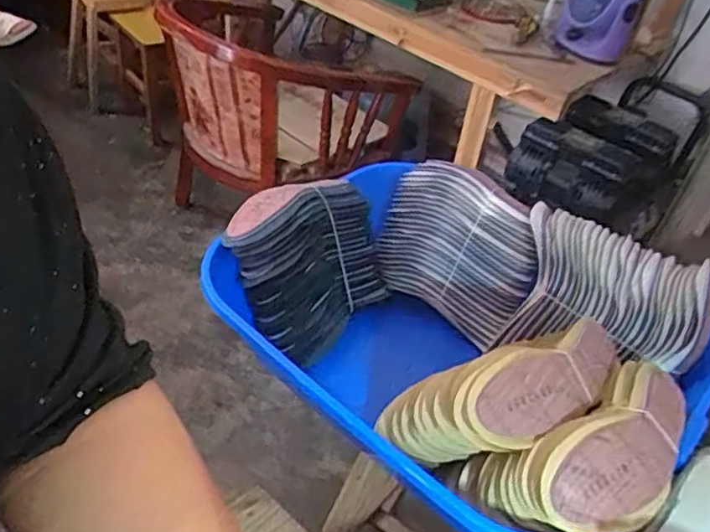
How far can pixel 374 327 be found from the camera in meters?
1.006

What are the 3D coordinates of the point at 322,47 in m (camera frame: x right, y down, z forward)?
(-0.137, -0.907, 2.731)

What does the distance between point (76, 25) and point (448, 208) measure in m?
2.044

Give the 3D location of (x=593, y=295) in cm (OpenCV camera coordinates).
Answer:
(29.9, 3.7, 85.9)

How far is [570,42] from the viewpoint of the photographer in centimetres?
143.4

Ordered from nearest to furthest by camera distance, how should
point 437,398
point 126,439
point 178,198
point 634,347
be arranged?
point 126,439, point 437,398, point 634,347, point 178,198

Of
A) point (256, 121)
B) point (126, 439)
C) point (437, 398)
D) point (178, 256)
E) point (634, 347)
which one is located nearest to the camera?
point (126, 439)

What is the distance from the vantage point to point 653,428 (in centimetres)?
64.5

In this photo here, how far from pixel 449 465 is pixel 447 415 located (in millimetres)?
84

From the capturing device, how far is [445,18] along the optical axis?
61.96 inches

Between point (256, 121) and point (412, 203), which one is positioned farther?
point (256, 121)

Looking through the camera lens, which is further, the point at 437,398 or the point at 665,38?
the point at 665,38

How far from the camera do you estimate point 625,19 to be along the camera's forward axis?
1.285 meters

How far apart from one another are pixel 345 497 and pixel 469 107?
1.263 meters

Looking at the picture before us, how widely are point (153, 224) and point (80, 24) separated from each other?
3.015 ft

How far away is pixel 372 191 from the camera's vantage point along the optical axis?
1108 mm

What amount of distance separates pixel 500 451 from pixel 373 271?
425 mm

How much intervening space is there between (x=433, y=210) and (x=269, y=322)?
0.308 metres

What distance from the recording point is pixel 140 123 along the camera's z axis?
243.1 cm

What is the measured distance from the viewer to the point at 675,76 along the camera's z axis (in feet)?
4.939

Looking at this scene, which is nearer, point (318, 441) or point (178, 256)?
point (318, 441)

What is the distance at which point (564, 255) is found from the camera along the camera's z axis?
35.39 inches

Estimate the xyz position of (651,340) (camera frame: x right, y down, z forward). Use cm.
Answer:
(35.5, 9.0, 82.3)
